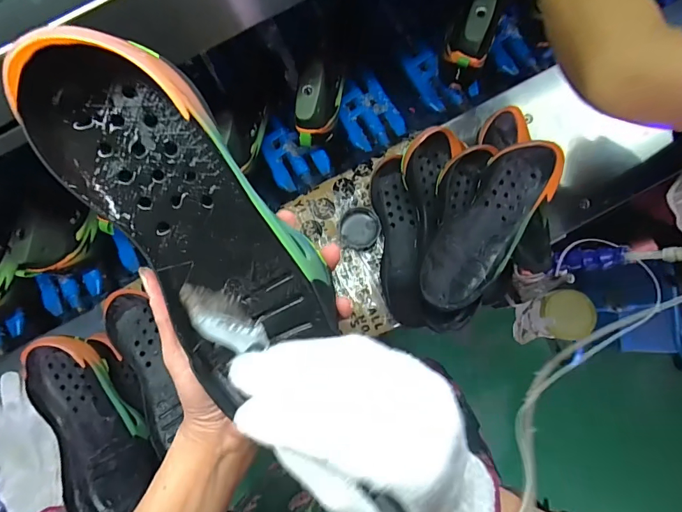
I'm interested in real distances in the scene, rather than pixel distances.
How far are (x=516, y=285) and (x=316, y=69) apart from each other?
1.478ft

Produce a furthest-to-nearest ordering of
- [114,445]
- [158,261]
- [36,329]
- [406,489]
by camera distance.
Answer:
[36,329] > [114,445] > [158,261] > [406,489]

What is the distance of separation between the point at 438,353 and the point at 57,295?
3.480 ft

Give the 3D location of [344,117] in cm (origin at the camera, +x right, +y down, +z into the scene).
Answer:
(0.6, -23.3, 68.1)

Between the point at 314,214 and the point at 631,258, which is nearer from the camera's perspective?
the point at 631,258

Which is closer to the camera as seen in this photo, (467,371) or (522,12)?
(522,12)

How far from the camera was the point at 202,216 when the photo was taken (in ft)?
0.769

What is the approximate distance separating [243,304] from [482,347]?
100.0cm

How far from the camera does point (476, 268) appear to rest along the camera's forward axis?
1.612 ft

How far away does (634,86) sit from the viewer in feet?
1.333

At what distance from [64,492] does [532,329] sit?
28.76 inches

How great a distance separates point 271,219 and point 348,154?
0.584 metres

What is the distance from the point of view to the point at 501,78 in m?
0.709

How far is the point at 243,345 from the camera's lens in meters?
0.233

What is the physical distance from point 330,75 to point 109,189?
17.68 inches

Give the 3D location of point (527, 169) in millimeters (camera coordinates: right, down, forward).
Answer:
(230, -107, 503)

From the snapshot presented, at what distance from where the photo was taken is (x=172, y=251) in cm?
23.7

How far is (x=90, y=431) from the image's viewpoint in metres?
0.531

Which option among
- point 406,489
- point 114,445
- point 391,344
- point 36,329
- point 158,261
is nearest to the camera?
point 406,489

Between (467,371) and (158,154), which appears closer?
(158,154)

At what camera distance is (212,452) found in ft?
0.885

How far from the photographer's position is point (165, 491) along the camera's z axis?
0.882ft

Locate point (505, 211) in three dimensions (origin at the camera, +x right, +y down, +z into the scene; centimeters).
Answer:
(20.2, -5.5, 50.0)
